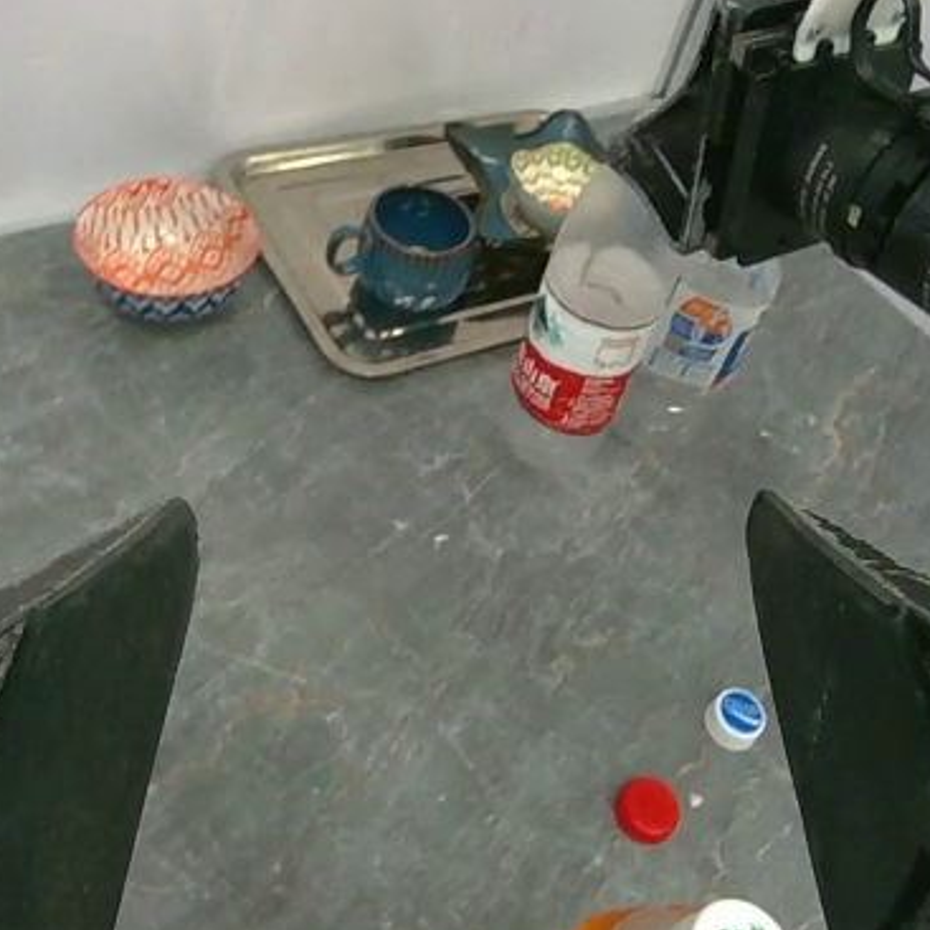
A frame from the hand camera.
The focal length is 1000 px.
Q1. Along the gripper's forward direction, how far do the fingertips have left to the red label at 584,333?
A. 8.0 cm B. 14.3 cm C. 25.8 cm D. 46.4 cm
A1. C

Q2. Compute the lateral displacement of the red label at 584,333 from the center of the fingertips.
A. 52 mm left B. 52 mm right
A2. B

